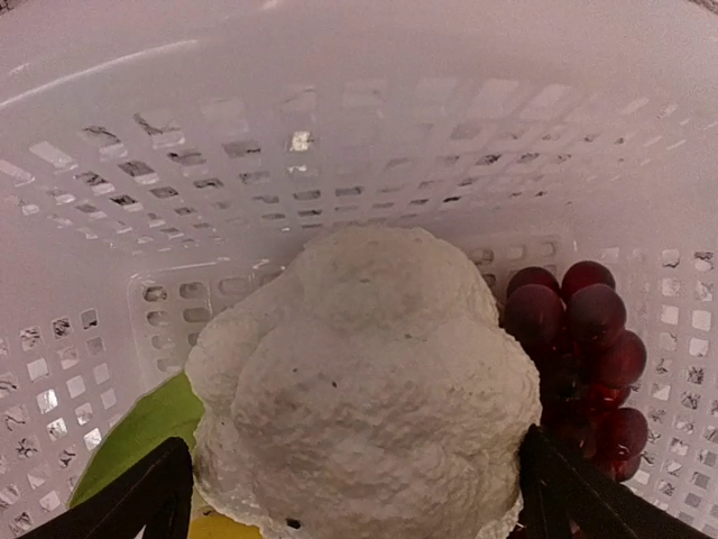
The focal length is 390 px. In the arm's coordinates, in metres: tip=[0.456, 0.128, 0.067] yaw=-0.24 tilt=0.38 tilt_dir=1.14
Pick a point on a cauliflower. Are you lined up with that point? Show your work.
Cauliflower: pixel (367, 393)
Spot straight below the gripper: (353, 462)
Gap right in the image ≈ 0.001 m
Gap up in the image ≈ 0.028 m
Image right, in the arm's axes = (cos(yaw), sin(yaw)) = (cos(-0.24), sin(-0.24)) = (0.971, -0.238)
Image up, in the arm's axes = (-sin(yaw), cos(yaw)) = (0.238, 0.971)
Move = gap right × image right + gap up × image up = 0.001 × (0.971, -0.238) + 0.028 × (0.238, 0.971) = (0.008, 0.027) m
New position = tip + move = (0.456, 0.128) + (0.008, 0.027) = (0.464, 0.155) m
Distance to move = √(0.008² + 0.027²) = 0.028 m
Lined up (within 0.02 m)? 0.028 ≥ 0.02, so no
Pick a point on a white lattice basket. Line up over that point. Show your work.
White lattice basket: pixel (185, 139)
Spot straight below the gripper: (353, 462)
Gap right in the image ≈ -0.029 m
Gap up in the image ≈ 0.075 m
Image right, in the arm's axes = (cos(yaw), sin(yaw)) = (cos(-0.24), sin(-0.24)) = (0.971, -0.238)
Image up, in the arm's axes = (-sin(yaw), cos(yaw)) = (0.238, 0.971)
Move = gap right × image right + gap up × image up = -0.029 × (0.971, -0.238) + 0.075 × (0.238, 0.971) = (-0.010, 0.080) m
New position = tip + move = (0.456, 0.128) + (-0.010, 0.080) = (0.446, 0.208) m
Distance to move = √((-0.010)² + 0.080²) = 0.081 m
Already lined up (within 0.02 m)? 0.081 ≥ 0.02, so no
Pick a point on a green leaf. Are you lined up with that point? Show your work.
Green leaf: pixel (171, 410)
Spot straight below the gripper: (353, 462)
Gap right in the image ≈ -0.052 m
Gap up in the image ≈ 0.011 m
Image right, in the arm's axes = (cos(yaw), sin(yaw)) = (cos(-0.24), sin(-0.24)) = (0.971, -0.238)
Image up, in the arm's axes = (-sin(yaw), cos(yaw)) = (0.238, 0.971)
Move = gap right × image right + gap up × image up = -0.052 × (0.971, -0.238) + 0.011 × (0.238, 0.971) = (-0.048, 0.023) m
New position = tip + move = (0.456, 0.128) + (-0.048, 0.023) = (0.408, 0.151) m
Distance to move = √((-0.048)² + 0.023²) = 0.053 m
Lined up (within 0.02 m)? 0.053 ≥ 0.02, so no
